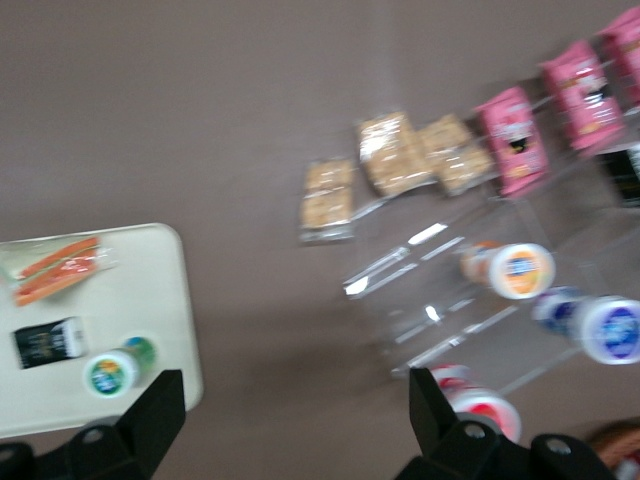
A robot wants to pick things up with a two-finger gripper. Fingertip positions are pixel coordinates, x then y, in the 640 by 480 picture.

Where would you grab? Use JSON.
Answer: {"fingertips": [[498, 304], [515, 233]]}

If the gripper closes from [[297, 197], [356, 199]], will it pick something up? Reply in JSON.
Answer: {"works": true}

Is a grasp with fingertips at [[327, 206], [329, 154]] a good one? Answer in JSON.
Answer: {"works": false, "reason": "finger_hits_object"}

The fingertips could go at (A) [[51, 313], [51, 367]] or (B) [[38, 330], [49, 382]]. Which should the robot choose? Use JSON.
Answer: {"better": "A", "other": "finger_hits_object"}

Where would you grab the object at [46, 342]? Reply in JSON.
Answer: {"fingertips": [[47, 314], [59, 366]]}

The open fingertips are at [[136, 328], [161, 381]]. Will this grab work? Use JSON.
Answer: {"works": false, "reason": "slips"}

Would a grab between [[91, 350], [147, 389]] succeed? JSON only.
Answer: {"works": true}

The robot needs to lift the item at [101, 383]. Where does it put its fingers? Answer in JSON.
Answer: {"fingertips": [[102, 343], [139, 391]]}

